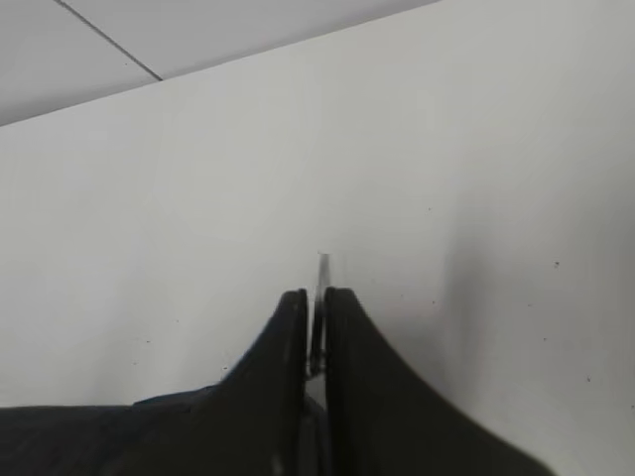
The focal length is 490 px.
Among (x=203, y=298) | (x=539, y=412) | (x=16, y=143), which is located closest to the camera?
(x=539, y=412)

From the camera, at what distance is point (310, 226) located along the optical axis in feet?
0.93

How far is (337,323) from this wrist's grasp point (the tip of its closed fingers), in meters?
0.03

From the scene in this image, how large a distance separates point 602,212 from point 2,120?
618mm

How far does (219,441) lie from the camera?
6.2 cm

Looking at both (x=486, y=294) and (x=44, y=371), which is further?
(x=44, y=371)

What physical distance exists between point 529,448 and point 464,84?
0.18 m

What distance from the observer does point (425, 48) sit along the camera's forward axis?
28.6cm

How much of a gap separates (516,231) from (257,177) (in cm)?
16.8

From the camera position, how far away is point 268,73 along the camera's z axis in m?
0.35

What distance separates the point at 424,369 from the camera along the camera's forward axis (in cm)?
22.1

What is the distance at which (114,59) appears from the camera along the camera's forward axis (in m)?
0.43

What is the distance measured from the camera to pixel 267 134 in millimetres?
329

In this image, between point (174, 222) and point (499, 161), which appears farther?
point (174, 222)

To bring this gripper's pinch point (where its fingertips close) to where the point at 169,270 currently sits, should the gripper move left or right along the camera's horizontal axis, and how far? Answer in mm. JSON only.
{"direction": "left", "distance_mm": 102}

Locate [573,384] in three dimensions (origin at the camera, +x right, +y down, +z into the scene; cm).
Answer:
(9.8, 6.3, 18.9)

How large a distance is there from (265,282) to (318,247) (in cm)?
4.0

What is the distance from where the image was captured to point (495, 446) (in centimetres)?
6.1

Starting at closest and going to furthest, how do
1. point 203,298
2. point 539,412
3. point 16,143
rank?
point 539,412
point 203,298
point 16,143

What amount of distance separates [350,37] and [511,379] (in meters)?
0.23

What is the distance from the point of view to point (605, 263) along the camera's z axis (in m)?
0.20

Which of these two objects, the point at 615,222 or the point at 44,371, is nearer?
the point at 615,222

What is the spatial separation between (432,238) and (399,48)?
0.13 metres

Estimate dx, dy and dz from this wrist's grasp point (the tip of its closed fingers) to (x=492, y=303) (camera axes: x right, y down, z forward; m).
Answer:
(0.077, 0.011, 0.093)

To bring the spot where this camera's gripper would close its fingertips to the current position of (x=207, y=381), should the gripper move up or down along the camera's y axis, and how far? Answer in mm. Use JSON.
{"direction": "down", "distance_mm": 69}

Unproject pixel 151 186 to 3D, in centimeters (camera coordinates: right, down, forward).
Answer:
(-12.9, -2.5, 37.5)

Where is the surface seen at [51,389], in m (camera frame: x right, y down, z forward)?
(-0.194, 0.122, 0.354)
